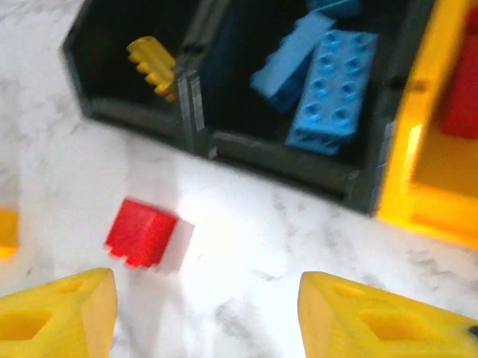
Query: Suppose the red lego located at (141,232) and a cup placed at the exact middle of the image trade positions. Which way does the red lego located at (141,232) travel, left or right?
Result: right
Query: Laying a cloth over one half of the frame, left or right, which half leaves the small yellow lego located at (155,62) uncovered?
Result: right
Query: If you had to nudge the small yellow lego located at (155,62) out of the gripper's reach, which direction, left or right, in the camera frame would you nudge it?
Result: left
